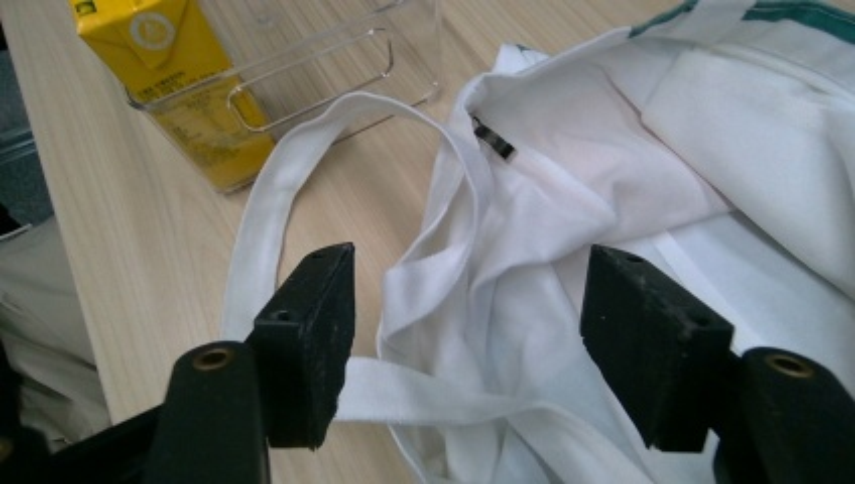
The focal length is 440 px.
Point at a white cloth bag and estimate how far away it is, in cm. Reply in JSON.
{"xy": [696, 103], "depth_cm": 22.0}
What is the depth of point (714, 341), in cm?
6.6
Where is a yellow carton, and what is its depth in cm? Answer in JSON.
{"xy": [150, 37], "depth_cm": 16.1}
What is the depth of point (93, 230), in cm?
24.6
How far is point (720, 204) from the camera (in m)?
0.229
